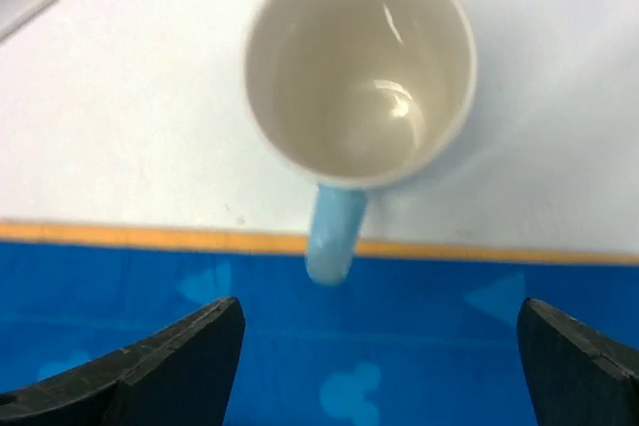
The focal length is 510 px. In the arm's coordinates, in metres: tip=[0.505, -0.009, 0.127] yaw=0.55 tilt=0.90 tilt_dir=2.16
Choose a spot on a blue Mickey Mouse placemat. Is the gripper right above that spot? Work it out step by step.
Blue Mickey Mouse placemat: pixel (379, 382)
Going straight down, the gripper lands at: (394, 287)
Error right in the picture ≈ -0.009 m
Error up in the picture ≈ -0.049 m
Picture right, in the arm's axes = (cos(yaw), sin(yaw)) = (cos(0.55), sin(0.55)) = (0.853, 0.523)
Picture up, in the arm's axes = (-sin(yaw), cos(yaw)) = (-0.523, 0.853)
Move = error right × picture right + error up × picture up = -0.009 × (0.853, 0.523) + (-0.049) × (-0.523, 0.853) = (0.018, -0.047) m
New position = tip + move = (0.505, -0.009) + (0.018, -0.047) = (0.523, -0.056) m
Length of the move = √(0.018² + (-0.047)²) = 0.050 m
Lined up (within 0.02 m)? 0.050 ≥ 0.02, so no
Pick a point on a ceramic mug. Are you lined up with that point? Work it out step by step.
Ceramic mug: pixel (360, 53)
Going straight down, the gripper lands at: (394, 287)
Error right in the picture ≈ -0.012 m
Error up in the picture ≈ 0.101 m
Picture right, in the arm's axes = (cos(yaw), sin(yaw)) = (cos(0.55), sin(0.55)) = (0.853, 0.523)
Picture up, in the arm's axes = (-sin(yaw), cos(yaw)) = (-0.523, 0.853)
Move = error right × picture right + error up × picture up = -0.012 × (0.853, 0.523) + 0.101 × (-0.523, 0.853) = (-0.063, 0.080) m
New position = tip + move = (0.505, -0.009) + (-0.063, 0.080) = (0.442, 0.071) m
Length of the move = √((-0.063)² + 0.080²) = 0.102 m
Lined up (within 0.02 m)? 0.102 ≥ 0.02, so no
